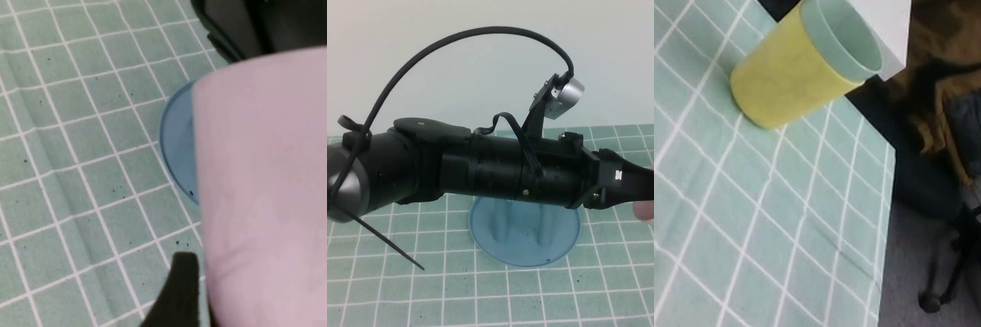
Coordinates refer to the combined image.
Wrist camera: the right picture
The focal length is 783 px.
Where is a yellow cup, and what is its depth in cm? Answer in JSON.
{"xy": [800, 64], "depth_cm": 55.1}
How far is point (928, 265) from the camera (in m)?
2.377
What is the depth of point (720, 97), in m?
0.575
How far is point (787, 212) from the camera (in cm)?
56.2
